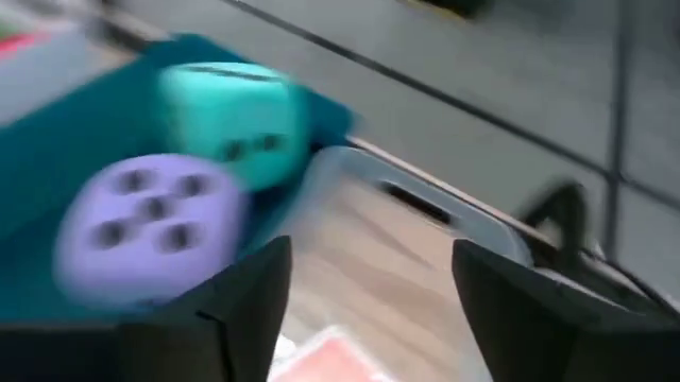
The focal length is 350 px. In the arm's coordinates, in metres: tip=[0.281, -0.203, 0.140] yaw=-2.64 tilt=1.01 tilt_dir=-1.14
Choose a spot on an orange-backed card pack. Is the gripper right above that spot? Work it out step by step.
Orange-backed card pack: pixel (332, 359)
Going straight down, the gripper lands at: (331, 351)
Offset right in the picture ≈ 0.000 m
Offset up in the picture ≈ -0.004 m
Picture right, in the arm's axes = (cos(yaw), sin(yaw)) = (cos(-2.64), sin(-2.64)) = (-0.877, -0.481)
Picture up, in the arm's axes = (-sin(yaw), cos(yaw)) = (0.481, -0.877)
Move = offset right × picture right + offset up × picture up = 0.000 × (-0.877, -0.481) + (-0.004) × (0.481, -0.877) = (-0.002, 0.004) m
New position = tip + move = (0.281, -0.203) + (-0.002, 0.004) = (0.279, -0.199) m
Length of the move = √((-0.002)² + 0.004²) = 0.004 m
Lined up (within 0.02 m)? 0.004 < 0.02, so yes
